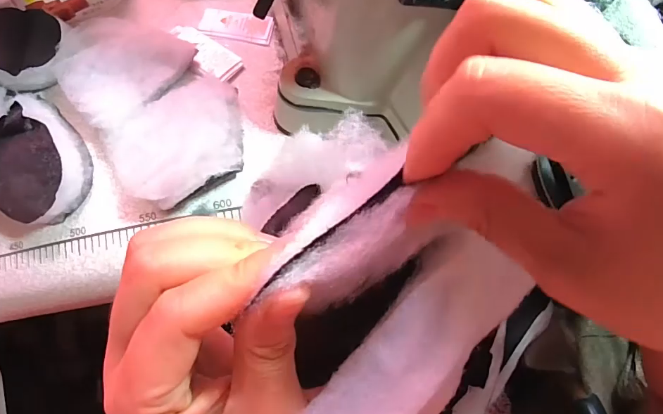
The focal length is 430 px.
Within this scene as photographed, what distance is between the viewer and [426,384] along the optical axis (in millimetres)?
127

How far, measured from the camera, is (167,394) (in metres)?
0.109

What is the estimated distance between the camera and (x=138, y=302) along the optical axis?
0.115m

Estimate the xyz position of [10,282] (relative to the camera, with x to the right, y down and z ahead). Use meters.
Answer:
(-0.220, 0.043, 0.234)

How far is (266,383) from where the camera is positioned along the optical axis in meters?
0.121

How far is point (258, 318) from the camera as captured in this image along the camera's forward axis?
113mm

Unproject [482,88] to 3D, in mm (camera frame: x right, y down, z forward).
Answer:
(33, -27, 88)

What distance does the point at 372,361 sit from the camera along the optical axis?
0.129 meters

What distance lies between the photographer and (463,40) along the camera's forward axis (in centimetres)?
10.3

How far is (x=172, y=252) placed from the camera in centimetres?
12.0

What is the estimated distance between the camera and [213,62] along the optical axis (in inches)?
12.06

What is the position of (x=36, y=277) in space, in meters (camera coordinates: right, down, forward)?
(-0.198, 0.041, 0.239)
